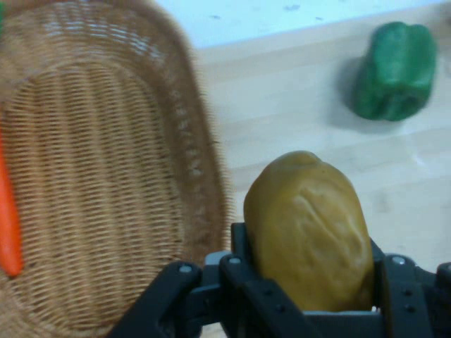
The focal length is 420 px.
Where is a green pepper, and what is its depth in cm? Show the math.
Location: (394, 70)
Edge pixels: (388, 121), (402, 22)
Apparent span = sqrt((402 - 388)^2 + (121 - 22)^2) = 100 px
Real span ≈ 9.0 cm
Depth = focal length * real span / apparent span = 420 * 9.0 / 100 = 37.8 cm
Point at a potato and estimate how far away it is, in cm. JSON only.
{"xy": [310, 226], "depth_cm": 13.9}
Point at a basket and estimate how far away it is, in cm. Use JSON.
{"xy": [106, 176], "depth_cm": 39.4}
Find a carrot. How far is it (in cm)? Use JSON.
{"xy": [9, 218], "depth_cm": 35.9}
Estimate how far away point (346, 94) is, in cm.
43.0
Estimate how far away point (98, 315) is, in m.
0.365
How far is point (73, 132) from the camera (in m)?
0.405
